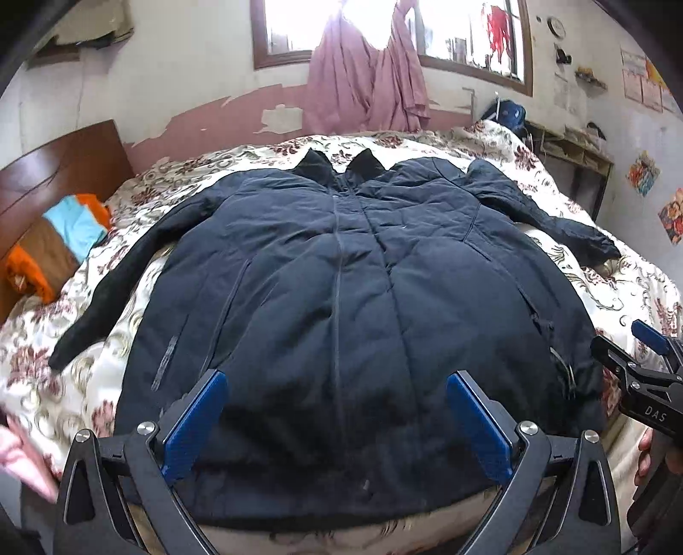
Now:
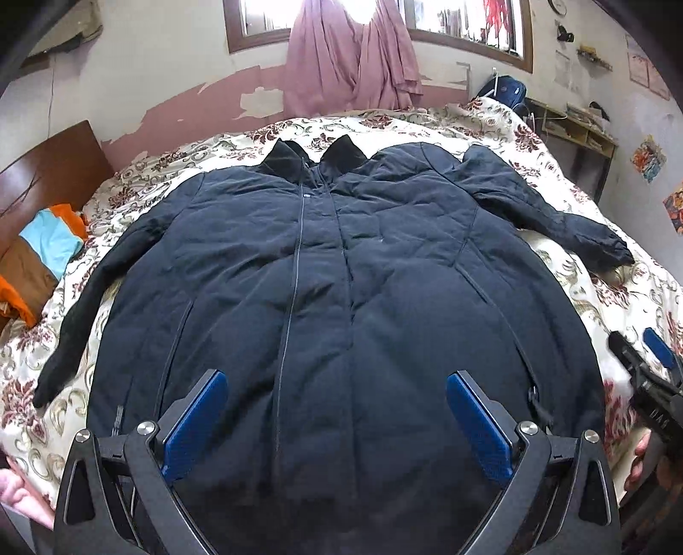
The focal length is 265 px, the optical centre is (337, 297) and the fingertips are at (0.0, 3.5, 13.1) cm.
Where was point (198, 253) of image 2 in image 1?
[251, 226]
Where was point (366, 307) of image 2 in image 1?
[399, 265]
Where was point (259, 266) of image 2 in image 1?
[307, 238]
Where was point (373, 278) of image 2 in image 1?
[403, 246]
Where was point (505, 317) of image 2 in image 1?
[507, 269]
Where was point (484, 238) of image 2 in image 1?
[486, 224]
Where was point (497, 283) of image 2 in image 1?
[497, 251]
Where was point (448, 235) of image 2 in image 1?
[457, 223]
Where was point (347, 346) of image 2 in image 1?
[388, 287]
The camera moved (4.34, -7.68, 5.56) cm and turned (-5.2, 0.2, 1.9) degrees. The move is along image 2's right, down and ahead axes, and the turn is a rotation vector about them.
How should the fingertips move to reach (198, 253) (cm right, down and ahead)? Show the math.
Same point in image 1: (251, 226)
Lens distortion: noticeable, but triangulation still works here
With the camera's turn undone = (251, 226) rotated by (5.2, -0.2, -1.9) degrees = (245, 202)
Parallax in y = 202 − 253 = -51 px
Pixels from centre = 202 − 297 = -95 px
Depth = (focal length × move down − pixels from centre × move ahead) / parallax = (265 × (-7.68) − (-95) × 5.56) / (-51) = (-2035.2 − (-528.2)) / (-51) = -1507 / (-51) = 29.5 cm
Right of the camera ≈ -17.3 cm
Down from the camera ≈ -5.5 cm
Offset = (right, down, depth) − fingertips = (-17.3, -5.5, 29.5) − (0.0, 3.5, 13.1) = (-17.3, -9.0, 16.4) cm
Between the fingers? no
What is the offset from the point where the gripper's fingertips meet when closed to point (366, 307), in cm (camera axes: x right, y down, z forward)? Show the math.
Same point in image 1: (399, 265)
Lens distortion: small
With the camera's turn undone = (399, 265) rotated by (5.2, -0.2, -1.9) degrees = (397, 238)
Parallax in y = 238 − 307 = -69 px
Pixels from centre = 238 − 297 = -59 px
Depth = (focal length × move down − pixels from centre × move ahead) / parallax = (265 × (-7.68) − (-59) × 5.56) / (-69) = (-2035.2 − (-328.04)) / (-69) = -1707.16 / (-69) = 24.7 cm
Right of the camera = (x − centre x) × depth / focal length = (366 − 337) × 24.7 / 265 = 2.7 cm
Down from the camera = (y − centre y) × depth / focal length = (307 − 297) × 24.7 / 265 = 0.9 cm
Offset = (right, down, depth) − fingertips = (2.7, 0.9, 24.7) − (0.0, 3.5, 13.1) = (2.7, -2.6, 11.6) cm
Between the fingers? no
